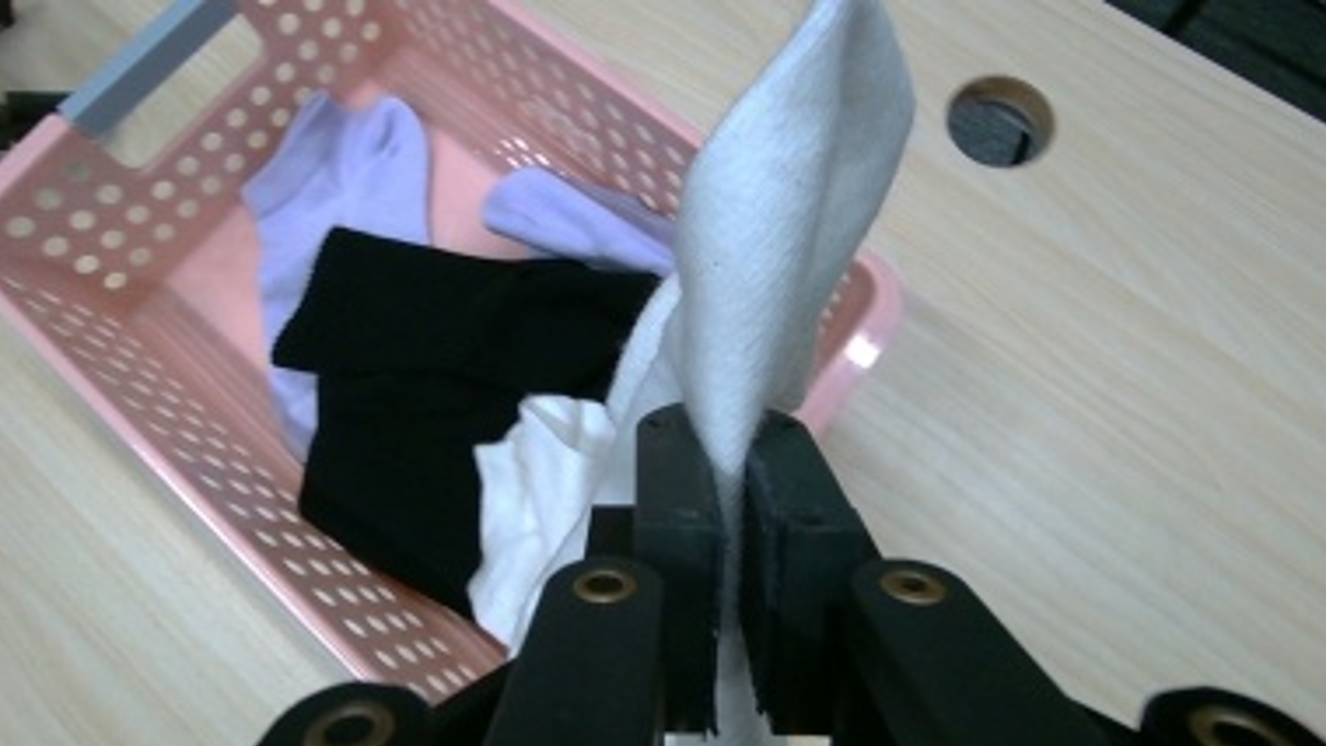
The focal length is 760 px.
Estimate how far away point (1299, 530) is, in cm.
30.0
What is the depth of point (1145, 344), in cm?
32.2
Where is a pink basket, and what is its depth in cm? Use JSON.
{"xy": [106, 250], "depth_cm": 32.5}
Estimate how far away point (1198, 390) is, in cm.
31.6
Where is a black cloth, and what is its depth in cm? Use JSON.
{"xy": [432, 334], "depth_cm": 31.1}
